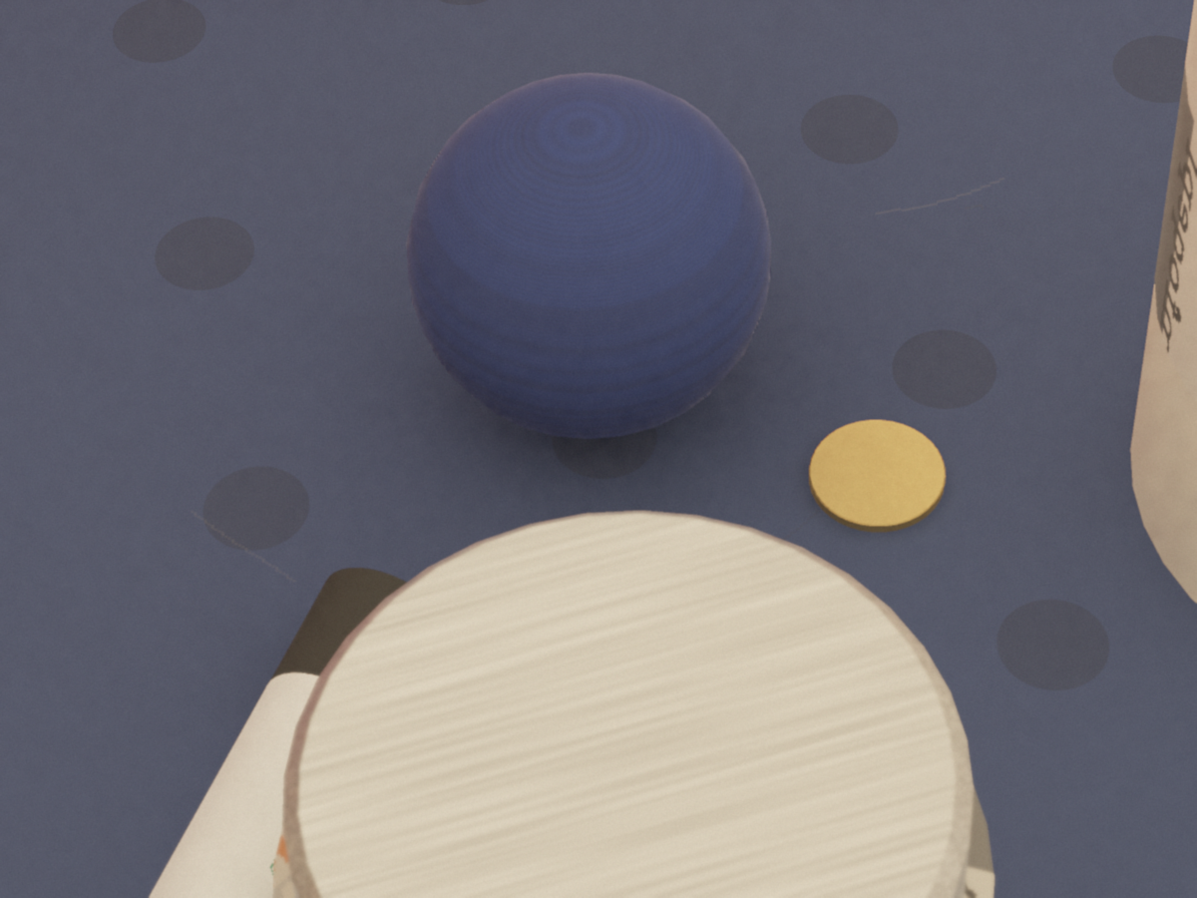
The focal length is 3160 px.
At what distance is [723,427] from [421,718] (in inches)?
6.61

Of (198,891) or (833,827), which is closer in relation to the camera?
(833,827)

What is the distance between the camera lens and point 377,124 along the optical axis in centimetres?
55.2

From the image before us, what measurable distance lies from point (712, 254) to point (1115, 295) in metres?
0.085

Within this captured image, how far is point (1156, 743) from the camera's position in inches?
18.30

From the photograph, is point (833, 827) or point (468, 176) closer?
point (833, 827)

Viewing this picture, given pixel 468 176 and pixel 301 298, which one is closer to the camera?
pixel 468 176

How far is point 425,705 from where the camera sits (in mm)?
347

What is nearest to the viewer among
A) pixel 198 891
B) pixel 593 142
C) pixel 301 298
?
pixel 198 891

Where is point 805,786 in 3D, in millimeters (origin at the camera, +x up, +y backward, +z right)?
(-36, -339, 22)

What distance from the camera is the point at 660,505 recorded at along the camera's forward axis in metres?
0.497

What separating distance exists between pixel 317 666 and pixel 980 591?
104 millimetres

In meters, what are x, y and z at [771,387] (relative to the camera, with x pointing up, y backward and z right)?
(0.010, -0.511, 0.028)

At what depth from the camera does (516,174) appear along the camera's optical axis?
468mm

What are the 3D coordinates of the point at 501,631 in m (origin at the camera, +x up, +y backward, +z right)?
(-0.020, -0.353, -0.011)

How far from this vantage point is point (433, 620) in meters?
0.354

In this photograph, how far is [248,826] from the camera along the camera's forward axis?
437 mm

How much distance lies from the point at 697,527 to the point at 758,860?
4.5cm

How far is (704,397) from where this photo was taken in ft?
1.618

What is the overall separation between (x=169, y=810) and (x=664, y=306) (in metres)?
0.104

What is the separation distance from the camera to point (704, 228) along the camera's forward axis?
0.470m

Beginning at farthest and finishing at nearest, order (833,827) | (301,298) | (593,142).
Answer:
(301,298) > (593,142) > (833,827)
